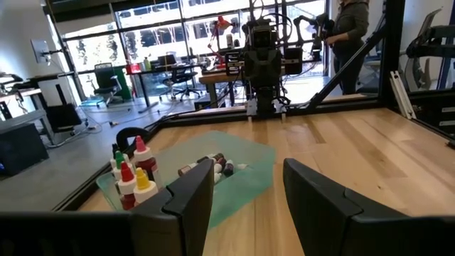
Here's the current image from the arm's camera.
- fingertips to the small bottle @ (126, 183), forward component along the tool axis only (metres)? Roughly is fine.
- 0.15 metres
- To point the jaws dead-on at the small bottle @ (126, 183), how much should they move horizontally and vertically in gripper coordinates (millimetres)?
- 140 millimetres to the left, 108 millimetres down
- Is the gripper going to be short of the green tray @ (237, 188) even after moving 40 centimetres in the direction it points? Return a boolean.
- false
